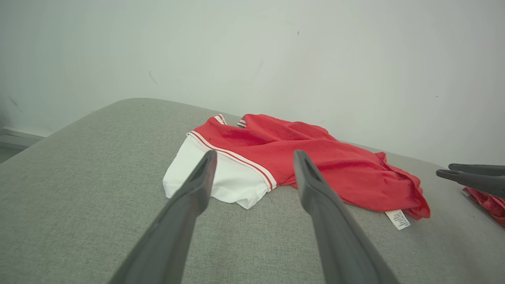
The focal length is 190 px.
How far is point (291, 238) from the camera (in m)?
0.222
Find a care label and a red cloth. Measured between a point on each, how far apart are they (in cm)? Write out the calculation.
Care label: pixel (397, 217), depth ≈ 28.4 cm
Red cloth: pixel (371, 184), depth ≈ 30.9 cm
Difference in the image plane ≈ 5.2 cm
Depth difference = 30.9 − 28.4 = 2.5 cm
Distance = √(difference in the image plane² + depth difference²) = √(5.2² + 2.5²) = 5.8 cm
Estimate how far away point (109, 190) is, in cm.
22.0
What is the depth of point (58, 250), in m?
0.164
